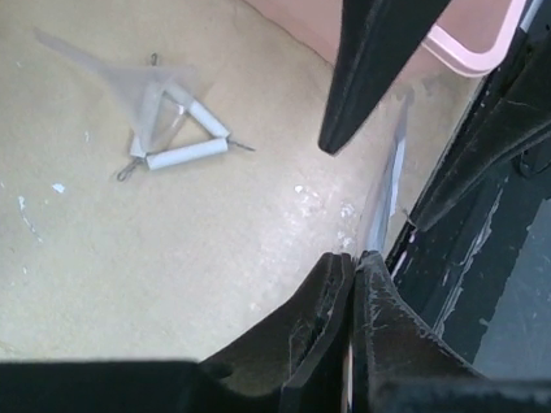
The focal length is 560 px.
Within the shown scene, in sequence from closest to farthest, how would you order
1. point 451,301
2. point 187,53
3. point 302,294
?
1. point 302,294
2. point 187,53
3. point 451,301

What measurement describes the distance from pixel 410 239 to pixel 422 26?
34.0 cm

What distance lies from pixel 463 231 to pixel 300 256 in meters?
0.158

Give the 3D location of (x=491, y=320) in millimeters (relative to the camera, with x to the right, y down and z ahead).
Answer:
(198, 106, 493)

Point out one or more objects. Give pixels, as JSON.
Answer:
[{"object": "thin clear packet", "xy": [386, 179]}]

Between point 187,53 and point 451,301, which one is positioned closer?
point 187,53

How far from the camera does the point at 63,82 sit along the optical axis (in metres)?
0.389

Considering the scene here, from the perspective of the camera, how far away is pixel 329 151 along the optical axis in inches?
6.62

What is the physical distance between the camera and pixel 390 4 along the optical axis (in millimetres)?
126

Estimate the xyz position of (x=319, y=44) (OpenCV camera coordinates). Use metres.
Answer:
(0.034, -0.126, 0.431)

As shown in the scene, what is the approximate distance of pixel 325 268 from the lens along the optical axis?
0.128 m

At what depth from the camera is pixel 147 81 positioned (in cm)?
40.5

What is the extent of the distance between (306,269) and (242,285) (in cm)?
5.1

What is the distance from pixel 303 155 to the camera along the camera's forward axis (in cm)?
44.7

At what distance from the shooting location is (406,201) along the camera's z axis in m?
0.479

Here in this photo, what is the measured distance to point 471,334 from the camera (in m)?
0.483

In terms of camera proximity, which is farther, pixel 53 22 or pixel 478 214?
pixel 478 214

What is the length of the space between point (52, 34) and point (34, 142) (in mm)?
72
